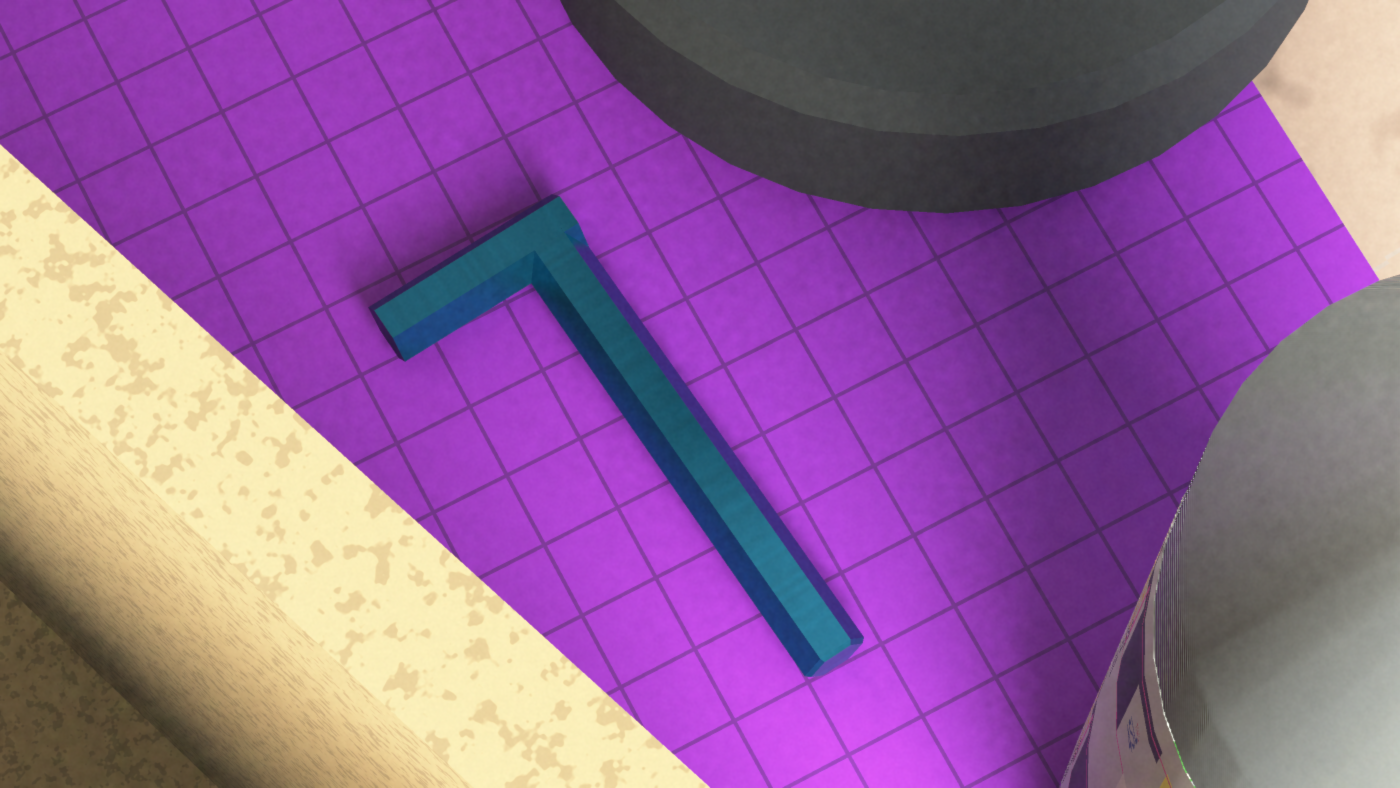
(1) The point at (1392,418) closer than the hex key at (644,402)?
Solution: yes
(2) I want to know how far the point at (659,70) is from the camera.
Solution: around 449 millimetres
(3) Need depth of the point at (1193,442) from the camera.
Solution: around 453 millimetres
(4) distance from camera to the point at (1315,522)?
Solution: around 282 millimetres
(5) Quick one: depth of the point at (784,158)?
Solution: around 452 millimetres
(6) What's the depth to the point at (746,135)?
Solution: around 451 millimetres
